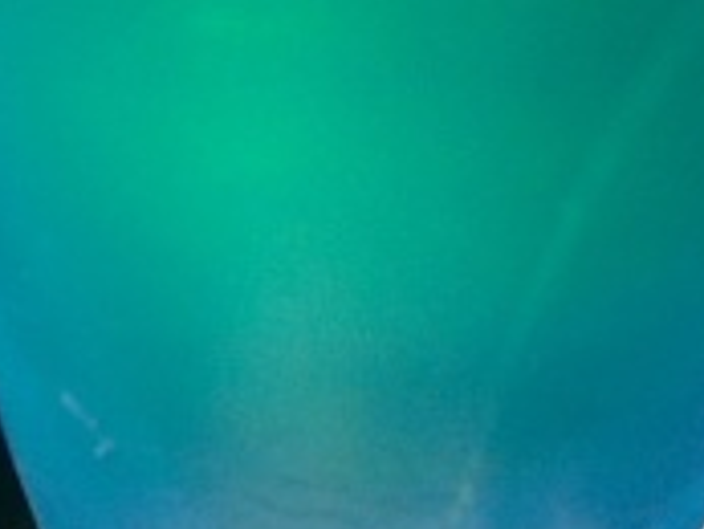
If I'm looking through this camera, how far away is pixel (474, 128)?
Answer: 0.041 meters
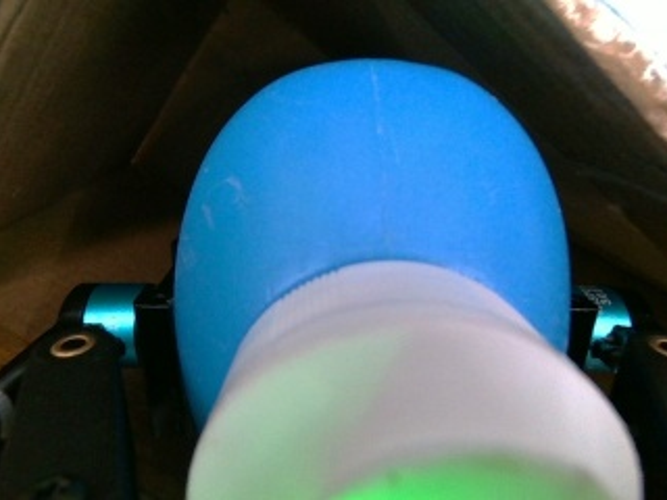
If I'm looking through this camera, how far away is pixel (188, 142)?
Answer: 0.207 meters
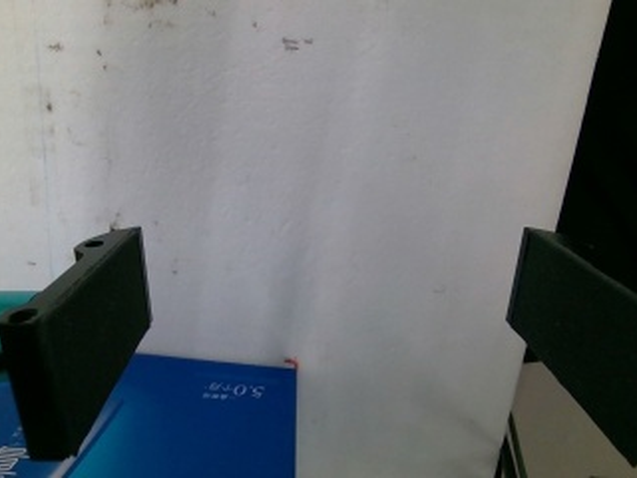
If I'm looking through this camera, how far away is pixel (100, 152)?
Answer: 0.237 meters
